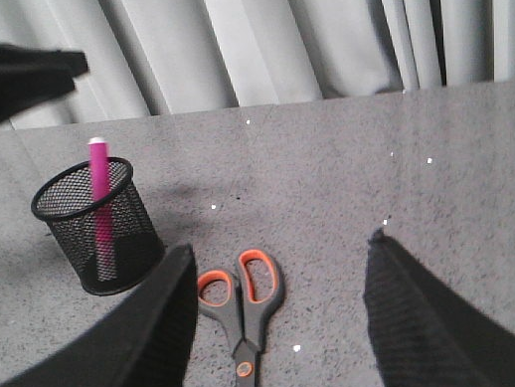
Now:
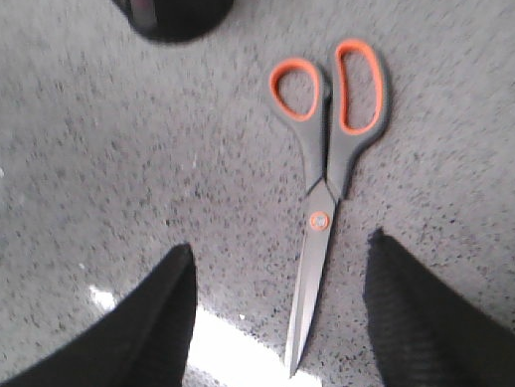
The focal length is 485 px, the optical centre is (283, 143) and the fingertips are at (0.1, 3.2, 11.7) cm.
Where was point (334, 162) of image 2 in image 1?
[249, 326]
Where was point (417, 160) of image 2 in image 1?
[309, 311]
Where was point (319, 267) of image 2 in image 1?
out of view
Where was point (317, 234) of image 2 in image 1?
[244, 379]
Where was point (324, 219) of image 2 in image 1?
[248, 366]
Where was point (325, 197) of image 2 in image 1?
[246, 351]
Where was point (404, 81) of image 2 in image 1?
[290, 267]
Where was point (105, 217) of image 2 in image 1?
out of view
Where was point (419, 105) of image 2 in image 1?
[303, 278]
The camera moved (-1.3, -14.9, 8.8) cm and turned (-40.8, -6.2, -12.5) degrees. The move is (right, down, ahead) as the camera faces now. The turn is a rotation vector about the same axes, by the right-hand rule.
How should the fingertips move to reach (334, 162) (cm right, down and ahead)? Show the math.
In image 1: (249, 326)
Lens distortion: small
With the camera's turn undone = (249, 326) rotated by (40.8, 6.2, 12.5) degrees = (304, -38)
Parallax in y = -38 - 162 = -200 px
Pixels from centre = -38 - 143 = -181 px
Depth = (focal length * move down - pixels from centre * move ahead) / parallax = (485 * (-14.9) - (-181) * 8.8) / (-200) = (-7226.5 - (-1592.8)) / (-200) = -5633.7 / (-200) = 28.2 cm
Right of the camera = (x - centre x) * depth / focal length = (334 - 283) * 28.2 / 485 = 3.0 cm
Down from the camera = (y - centre y) * depth / focal length = (162 - 143) * 28.2 / 485 = 1.1 cm
Offset = (right, down, depth) - fingertips = (3.0, 1.1, 28.2) - (0.1, 3.2, 11.7) = (2.9, -2.1, 16.5) cm
Is that point where the fingertips would close? no
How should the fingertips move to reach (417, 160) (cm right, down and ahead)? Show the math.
In image 1: (309, 311)
Lens distortion: small
With the camera's turn undone = (309, 311) rotated by (40.8, 6.2, 12.5) degrees = (366, -39)
Parallax in y = -39 - 160 = -199 px
Pixels from centre = -39 - 143 = -182 px
Depth = (focal length * move down - pixels from centre * move ahead) / parallax = (485 * (-14.9) - (-182) * 8.8) / (-199) = (-7226.5 - (-1601.6)) / (-199) = -5624.9 / (-199) = 28.3 cm
Right of the camera = (x - centre x) * depth / focal length = (417 - 283) * 28.3 / 485 = 7.8 cm
Down from the camera = (y - centre y) * depth / focal length = (160 - 143) * 28.3 / 485 = 1.0 cm
Offset = (right, down, depth) - fingertips = (7.8, 1.0, 28.3) - (0.1, 3.2, 11.7) = (7.7, -2.2, 16.6) cm
Is that point where the fingertips would close? no
